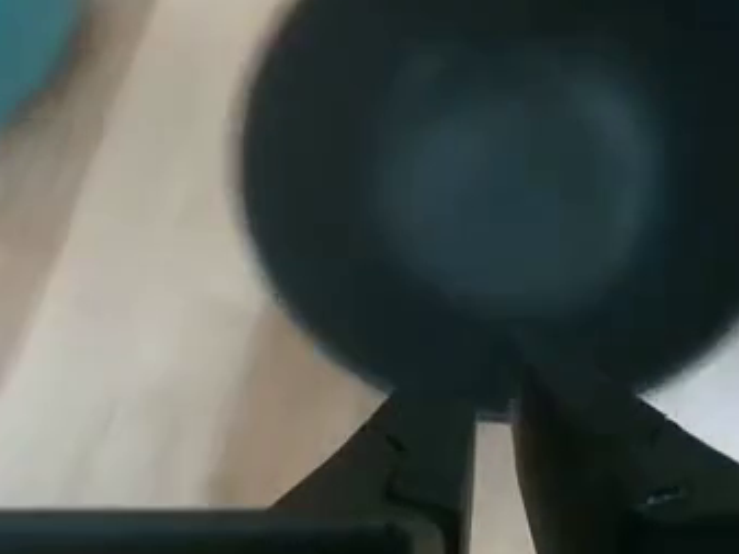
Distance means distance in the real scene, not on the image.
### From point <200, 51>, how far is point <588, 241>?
17.7 centimetres

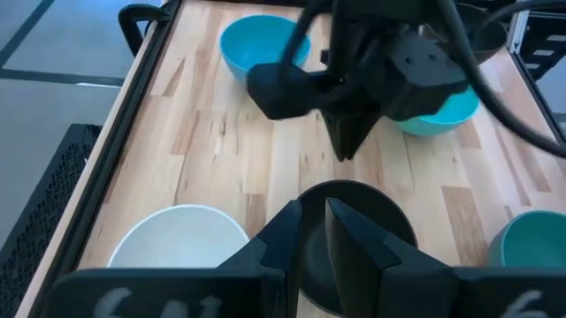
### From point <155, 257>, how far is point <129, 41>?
48.6 centimetres

